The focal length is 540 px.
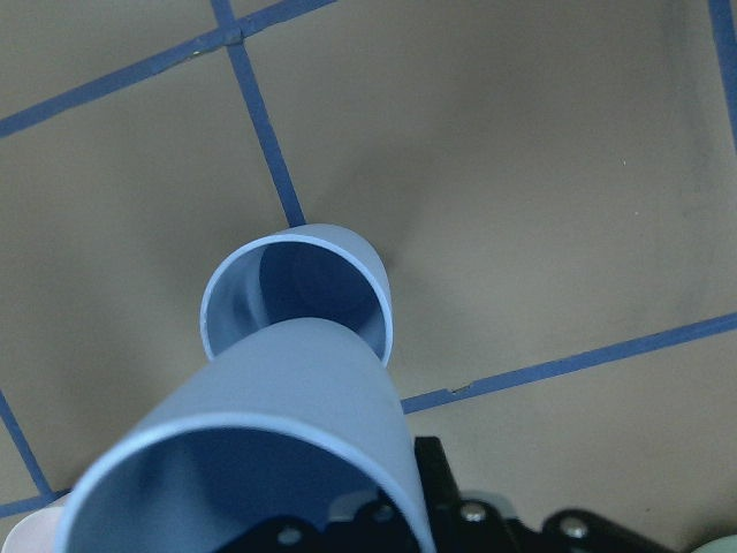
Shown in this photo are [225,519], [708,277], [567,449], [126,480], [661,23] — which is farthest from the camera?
[567,449]

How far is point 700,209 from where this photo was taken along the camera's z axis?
28.9 centimetres

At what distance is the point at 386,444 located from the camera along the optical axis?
0.127 m

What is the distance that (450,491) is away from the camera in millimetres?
125

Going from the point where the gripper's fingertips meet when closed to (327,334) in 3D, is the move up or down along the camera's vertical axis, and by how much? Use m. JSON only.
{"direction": "up", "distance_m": 0.037}

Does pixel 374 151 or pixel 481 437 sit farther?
pixel 481 437

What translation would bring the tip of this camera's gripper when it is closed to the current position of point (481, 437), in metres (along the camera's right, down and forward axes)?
(0.057, 0.043, 0.174)

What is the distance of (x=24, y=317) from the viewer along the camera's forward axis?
1.132 feet

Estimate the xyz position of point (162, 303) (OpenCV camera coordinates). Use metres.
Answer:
(-0.129, 0.017, 0.333)

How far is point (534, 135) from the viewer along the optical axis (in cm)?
28.8

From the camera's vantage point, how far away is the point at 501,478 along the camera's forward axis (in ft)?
1.115

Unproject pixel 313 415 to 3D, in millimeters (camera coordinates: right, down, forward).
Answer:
(-13, 31, 118)

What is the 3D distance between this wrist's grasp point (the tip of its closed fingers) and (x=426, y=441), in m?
0.013

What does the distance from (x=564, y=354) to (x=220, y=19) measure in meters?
0.271

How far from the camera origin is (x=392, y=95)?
0.291m

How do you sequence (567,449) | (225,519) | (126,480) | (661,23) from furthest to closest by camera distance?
(567,449)
(661,23)
(225,519)
(126,480)

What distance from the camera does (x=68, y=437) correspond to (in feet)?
1.195

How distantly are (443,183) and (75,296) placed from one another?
0.240 m

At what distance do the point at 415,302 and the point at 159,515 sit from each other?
0.645 feet

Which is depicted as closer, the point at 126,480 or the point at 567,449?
the point at 126,480

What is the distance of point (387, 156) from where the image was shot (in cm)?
29.9

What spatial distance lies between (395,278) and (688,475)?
217 millimetres

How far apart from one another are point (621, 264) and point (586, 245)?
0.022 meters

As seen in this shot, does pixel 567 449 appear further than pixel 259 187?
Yes

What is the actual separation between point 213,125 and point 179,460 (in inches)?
7.98

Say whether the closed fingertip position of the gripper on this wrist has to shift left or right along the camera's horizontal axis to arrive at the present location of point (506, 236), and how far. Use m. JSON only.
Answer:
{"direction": "right", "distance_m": 0.065}

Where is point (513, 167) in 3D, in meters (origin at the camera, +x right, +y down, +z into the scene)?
(0.078, -0.060, 0.294)
